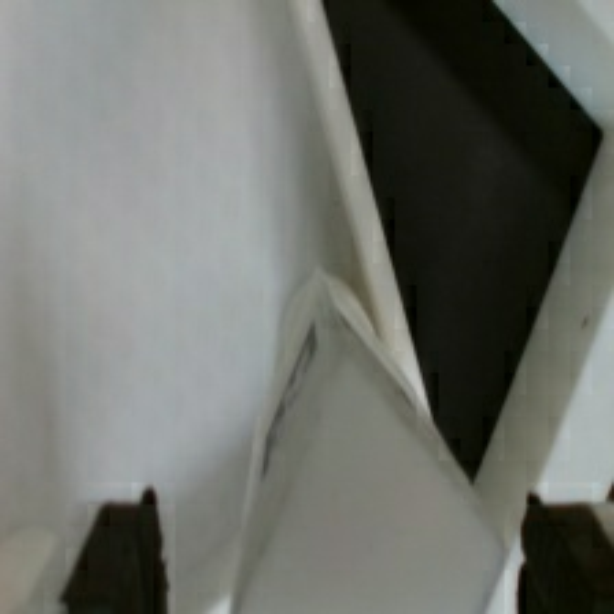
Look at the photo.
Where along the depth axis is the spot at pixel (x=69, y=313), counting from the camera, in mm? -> Approximately 147 mm
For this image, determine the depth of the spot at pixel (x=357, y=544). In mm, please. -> Approximately 62 mm
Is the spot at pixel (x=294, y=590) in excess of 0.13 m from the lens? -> No
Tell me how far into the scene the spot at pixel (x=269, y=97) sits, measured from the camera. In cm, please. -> Approximately 14.4 cm
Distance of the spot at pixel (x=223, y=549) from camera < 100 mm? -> No
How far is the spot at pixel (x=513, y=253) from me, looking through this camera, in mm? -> Approximately 153 mm
